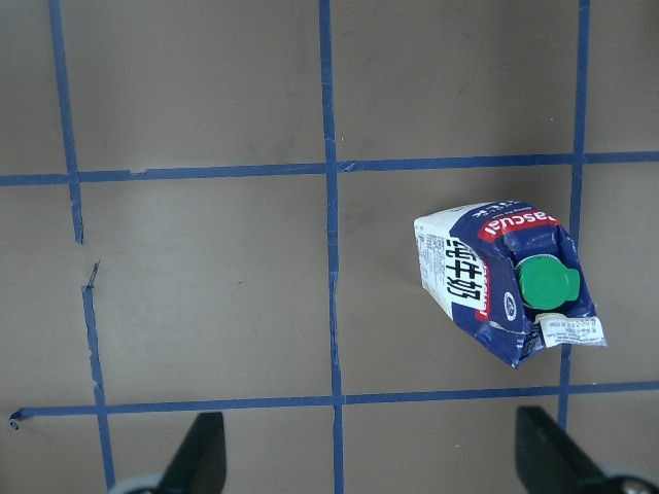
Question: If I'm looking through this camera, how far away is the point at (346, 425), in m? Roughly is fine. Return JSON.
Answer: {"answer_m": 0.50}

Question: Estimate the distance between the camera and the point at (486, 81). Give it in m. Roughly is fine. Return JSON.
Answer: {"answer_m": 0.44}

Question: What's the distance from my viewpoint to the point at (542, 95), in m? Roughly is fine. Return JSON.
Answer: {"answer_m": 0.45}

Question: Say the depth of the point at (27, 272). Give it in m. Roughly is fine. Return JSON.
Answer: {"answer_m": 0.46}

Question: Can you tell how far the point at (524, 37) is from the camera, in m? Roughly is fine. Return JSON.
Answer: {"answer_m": 0.44}

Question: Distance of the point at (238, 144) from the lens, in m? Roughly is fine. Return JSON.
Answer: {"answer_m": 0.45}

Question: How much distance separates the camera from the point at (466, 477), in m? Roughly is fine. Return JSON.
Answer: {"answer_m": 0.51}

